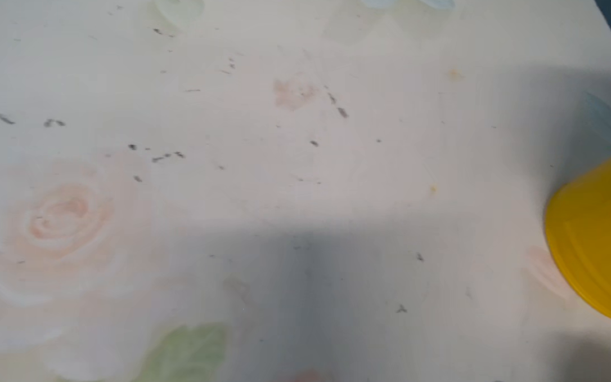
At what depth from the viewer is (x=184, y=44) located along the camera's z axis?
0.26 m

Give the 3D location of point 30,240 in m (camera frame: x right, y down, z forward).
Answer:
(-0.137, 0.023, 0.186)

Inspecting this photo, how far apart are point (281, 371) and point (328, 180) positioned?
10.4 centimetres

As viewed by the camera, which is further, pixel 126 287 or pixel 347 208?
pixel 347 208

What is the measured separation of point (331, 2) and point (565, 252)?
0.23 m

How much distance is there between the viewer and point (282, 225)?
21.5cm

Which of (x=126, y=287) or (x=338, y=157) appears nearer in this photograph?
(x=126, y=287)

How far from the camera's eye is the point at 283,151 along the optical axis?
9.29 inches

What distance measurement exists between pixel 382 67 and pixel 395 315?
0.17 m

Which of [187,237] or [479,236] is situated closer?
[187,237]

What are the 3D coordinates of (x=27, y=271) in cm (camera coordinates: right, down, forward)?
(-13.4, 3.6, 18.0)

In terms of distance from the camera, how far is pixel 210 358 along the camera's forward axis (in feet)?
0.59

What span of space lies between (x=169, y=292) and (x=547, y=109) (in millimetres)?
299

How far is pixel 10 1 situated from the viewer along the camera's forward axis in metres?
0.25

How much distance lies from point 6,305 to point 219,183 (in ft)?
0.37

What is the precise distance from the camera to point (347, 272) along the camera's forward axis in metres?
0.21

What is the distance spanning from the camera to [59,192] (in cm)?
19.9

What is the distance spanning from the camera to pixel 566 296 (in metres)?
0.23

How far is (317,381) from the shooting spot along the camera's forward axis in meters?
0.18

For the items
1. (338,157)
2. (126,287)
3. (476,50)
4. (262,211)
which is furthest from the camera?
(476,50)

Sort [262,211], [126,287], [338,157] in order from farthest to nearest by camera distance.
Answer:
1. [338,157]
2. [262,211]
3. [126,287]

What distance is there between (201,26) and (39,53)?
10.4 centimetres

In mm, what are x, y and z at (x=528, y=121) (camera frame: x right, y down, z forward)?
(168, -48, 288)
